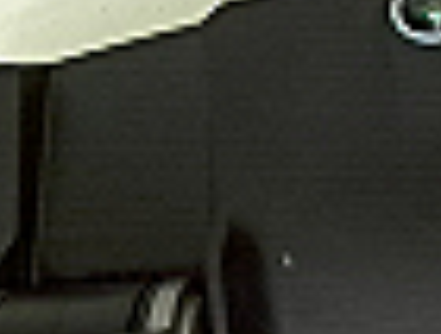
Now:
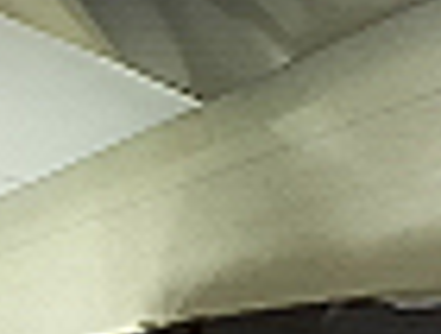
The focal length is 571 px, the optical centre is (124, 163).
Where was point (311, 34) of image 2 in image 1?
out of view
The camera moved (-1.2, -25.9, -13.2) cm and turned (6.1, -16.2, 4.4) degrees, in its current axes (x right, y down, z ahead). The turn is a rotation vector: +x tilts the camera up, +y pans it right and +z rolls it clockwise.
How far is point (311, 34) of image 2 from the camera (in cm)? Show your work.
Match in image 1: out of view, so can't triangulate
Depth by eye ≈ 81.1 cm
